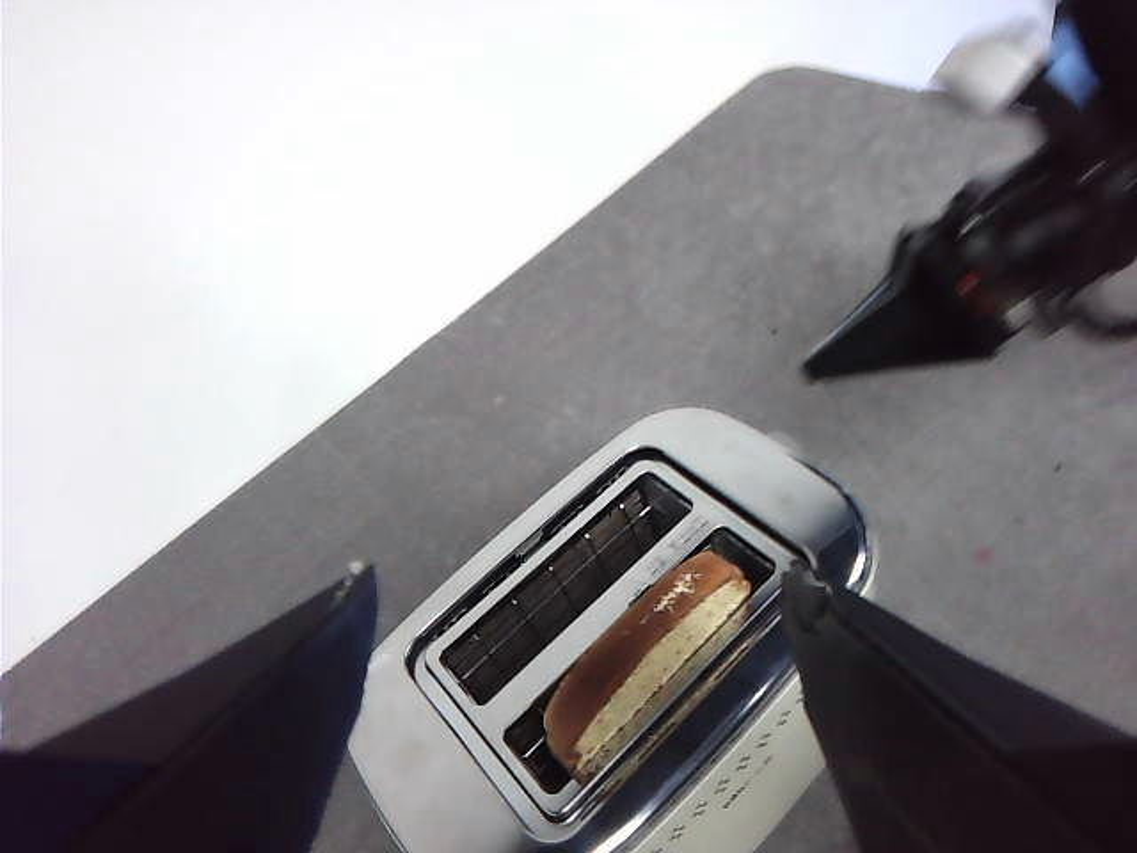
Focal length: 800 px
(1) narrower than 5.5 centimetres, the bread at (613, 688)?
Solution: yes
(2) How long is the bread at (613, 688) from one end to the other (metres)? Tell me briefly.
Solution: In real life, the bread at (613, 688) is about 0.107 metres long.
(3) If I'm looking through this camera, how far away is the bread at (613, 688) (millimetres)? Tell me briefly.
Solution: Looking through the camera, the bread at (613, 688) is about 310 millimetres away.
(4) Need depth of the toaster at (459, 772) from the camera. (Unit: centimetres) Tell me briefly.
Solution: Measured from the camera, the toaster at (459, 772) is 34.6 centimetres away.
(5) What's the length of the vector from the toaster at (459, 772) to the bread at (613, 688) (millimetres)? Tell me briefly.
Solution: Measured in 3D, the distance from the toaster at (459, 772) to the bread at (613, 688) is 88 millimetres.
